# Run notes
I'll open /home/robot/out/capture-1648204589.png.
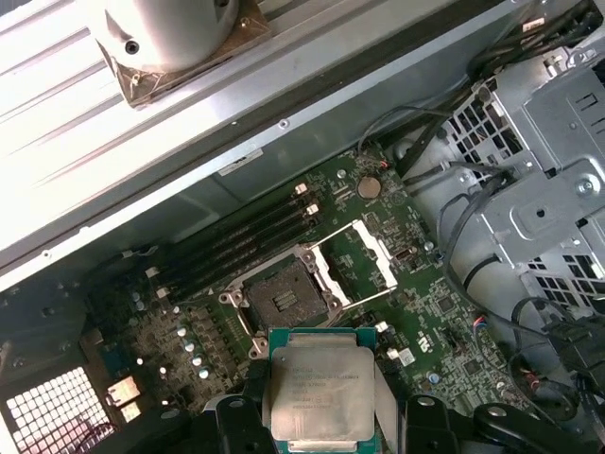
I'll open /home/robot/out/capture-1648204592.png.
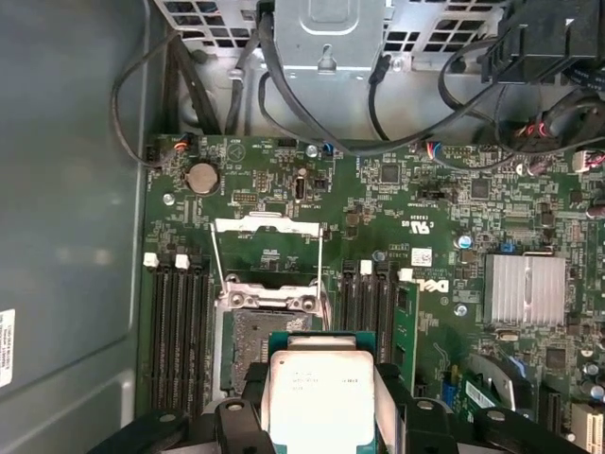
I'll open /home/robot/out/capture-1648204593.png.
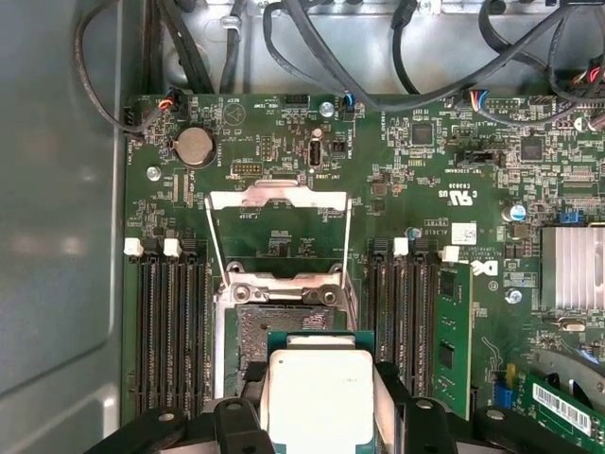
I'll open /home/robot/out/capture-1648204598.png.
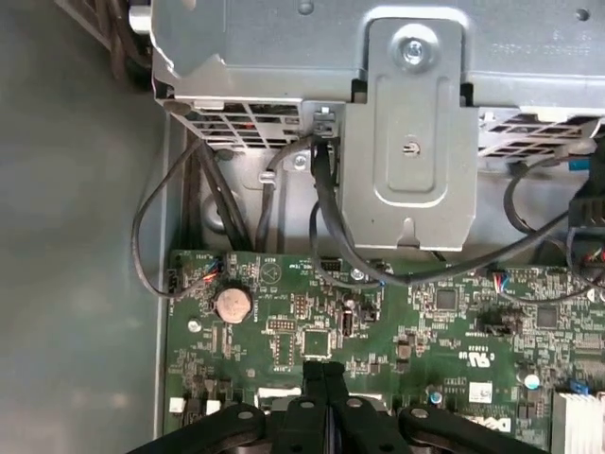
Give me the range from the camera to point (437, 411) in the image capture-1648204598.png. About 0.107 m
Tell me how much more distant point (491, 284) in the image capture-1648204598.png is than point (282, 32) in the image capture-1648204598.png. About 0.078 m
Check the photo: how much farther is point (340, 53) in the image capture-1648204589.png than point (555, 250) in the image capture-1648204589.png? About 0.080 m
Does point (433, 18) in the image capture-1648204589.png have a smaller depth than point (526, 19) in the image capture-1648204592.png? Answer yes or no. No
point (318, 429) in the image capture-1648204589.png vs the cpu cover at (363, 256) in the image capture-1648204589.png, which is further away The cpu cover at (363, 256) in the image capture-1648204589.png
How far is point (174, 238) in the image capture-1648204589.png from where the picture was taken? About 0.334 m
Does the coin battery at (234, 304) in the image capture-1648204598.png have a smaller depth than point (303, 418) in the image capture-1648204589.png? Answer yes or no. No
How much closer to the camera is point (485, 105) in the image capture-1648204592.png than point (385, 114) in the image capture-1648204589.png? 0.058 m
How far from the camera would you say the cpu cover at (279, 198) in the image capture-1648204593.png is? About 0.202 m
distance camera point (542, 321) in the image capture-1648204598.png About 0.214 m
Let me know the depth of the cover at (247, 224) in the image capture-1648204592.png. About 0.247 m
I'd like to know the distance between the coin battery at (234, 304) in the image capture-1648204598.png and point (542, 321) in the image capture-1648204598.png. About 0.177 m
